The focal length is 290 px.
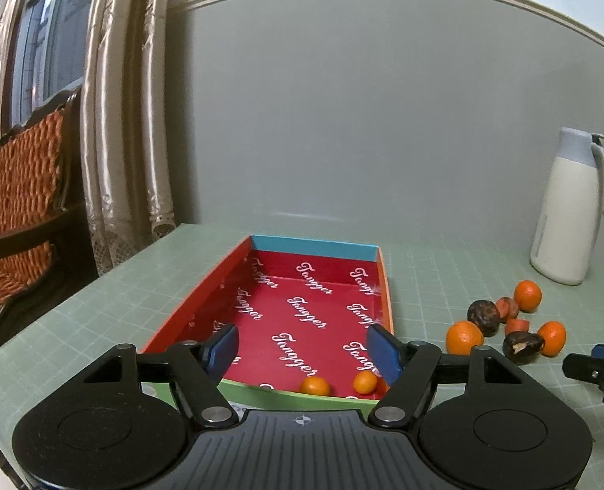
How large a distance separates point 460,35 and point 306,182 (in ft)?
1.425

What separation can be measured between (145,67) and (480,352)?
69.5 centimetres

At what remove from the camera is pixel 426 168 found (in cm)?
49.6

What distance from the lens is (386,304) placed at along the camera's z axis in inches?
9.49

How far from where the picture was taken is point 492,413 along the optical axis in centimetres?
5.1

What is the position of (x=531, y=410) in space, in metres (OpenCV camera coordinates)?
(0.058, 0.040, 0.048)

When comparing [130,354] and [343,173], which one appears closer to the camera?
[130,354]

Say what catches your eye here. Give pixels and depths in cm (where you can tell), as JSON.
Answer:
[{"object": "cream thermos jug", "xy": [568, 207]}, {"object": "wicker chair", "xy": [23, 207]}, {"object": "red-lined cardboard box", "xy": [264, 258], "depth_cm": 37.9}]

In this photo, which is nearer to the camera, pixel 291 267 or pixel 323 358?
pixel 323 358

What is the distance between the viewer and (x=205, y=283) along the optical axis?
0.262m

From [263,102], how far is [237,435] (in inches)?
23.08

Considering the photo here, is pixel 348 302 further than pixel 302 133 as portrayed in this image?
No

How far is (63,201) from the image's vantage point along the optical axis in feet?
1.812

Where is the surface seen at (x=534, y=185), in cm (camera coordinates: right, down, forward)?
(45.2, -12.3, 43.4)

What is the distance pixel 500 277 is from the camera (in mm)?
387

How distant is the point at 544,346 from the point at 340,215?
431mm

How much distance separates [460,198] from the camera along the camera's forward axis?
1.617 feet

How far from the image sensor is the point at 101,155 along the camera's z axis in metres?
0.484
